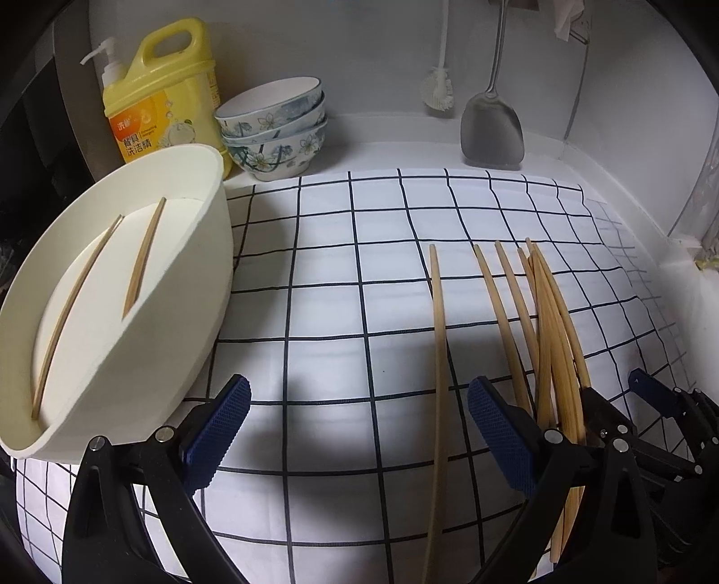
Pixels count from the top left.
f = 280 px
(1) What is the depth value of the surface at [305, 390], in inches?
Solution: About 5.6 in
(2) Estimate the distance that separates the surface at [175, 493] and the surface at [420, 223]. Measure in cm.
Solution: About 23.2 cm
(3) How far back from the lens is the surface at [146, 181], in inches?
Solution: About 8.2 in
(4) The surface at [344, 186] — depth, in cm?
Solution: About 23.9 cm
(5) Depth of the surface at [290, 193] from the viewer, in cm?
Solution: About 23.8 cm
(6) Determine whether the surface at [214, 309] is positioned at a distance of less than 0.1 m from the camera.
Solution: No
